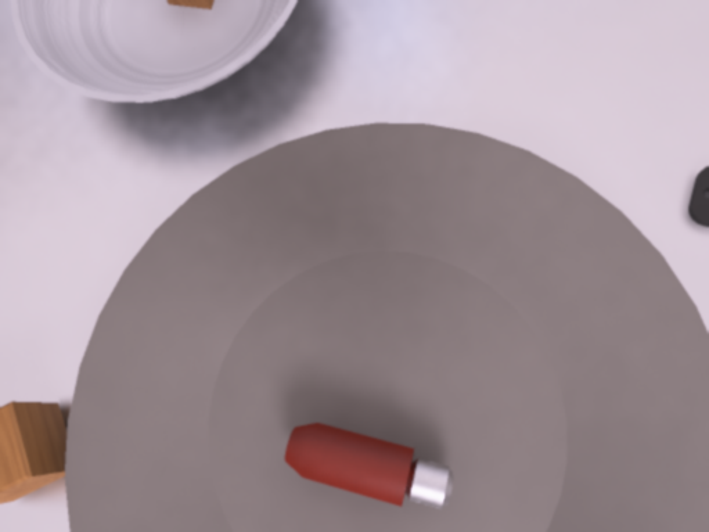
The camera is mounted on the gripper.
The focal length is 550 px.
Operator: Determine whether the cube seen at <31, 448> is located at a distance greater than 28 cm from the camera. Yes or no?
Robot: no
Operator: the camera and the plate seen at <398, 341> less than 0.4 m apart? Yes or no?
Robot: yes
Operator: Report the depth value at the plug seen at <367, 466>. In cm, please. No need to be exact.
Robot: Roughly 17 cm.
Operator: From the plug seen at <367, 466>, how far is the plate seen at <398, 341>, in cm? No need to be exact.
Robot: Just about 5 cm.
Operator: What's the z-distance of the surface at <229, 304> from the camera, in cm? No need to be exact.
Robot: The depth is 21 cm.
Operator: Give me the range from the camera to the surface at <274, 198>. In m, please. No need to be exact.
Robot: I'd say 0.21 m.
